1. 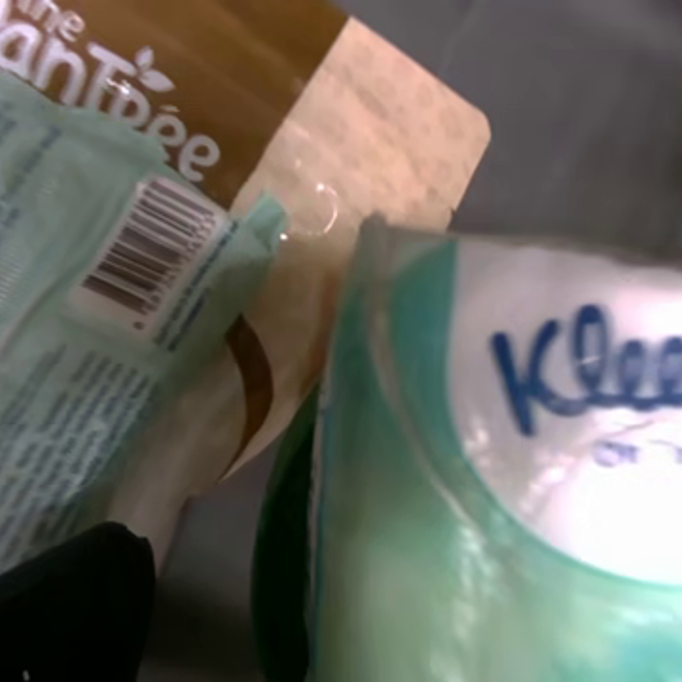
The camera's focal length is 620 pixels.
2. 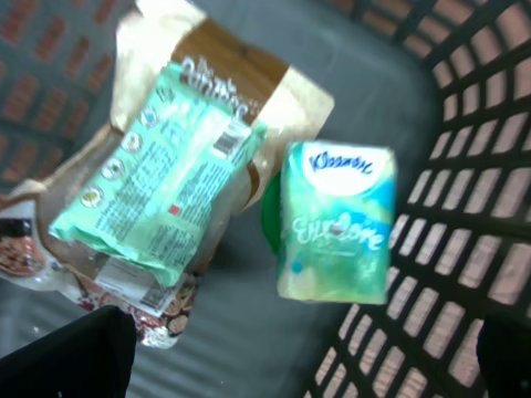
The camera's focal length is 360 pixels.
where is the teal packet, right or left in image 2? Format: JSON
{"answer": "left"}
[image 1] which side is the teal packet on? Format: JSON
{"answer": "left"}
